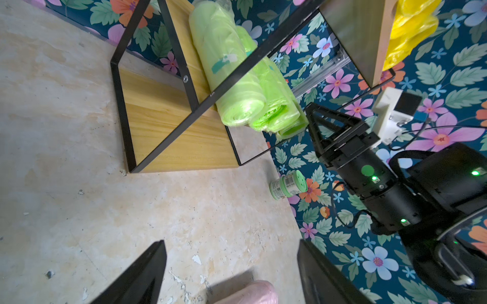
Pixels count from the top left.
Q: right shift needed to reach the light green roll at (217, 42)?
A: no
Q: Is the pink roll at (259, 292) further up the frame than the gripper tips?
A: No.
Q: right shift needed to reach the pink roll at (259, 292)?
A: yes
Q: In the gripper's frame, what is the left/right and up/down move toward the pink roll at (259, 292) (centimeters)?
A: The gripper should go 4.4 cm to the right and 25.8 cm down.
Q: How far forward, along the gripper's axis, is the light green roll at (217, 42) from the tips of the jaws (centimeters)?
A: Estimated 14.5 cm.
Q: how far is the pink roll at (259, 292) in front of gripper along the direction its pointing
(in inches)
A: 4.1 in.
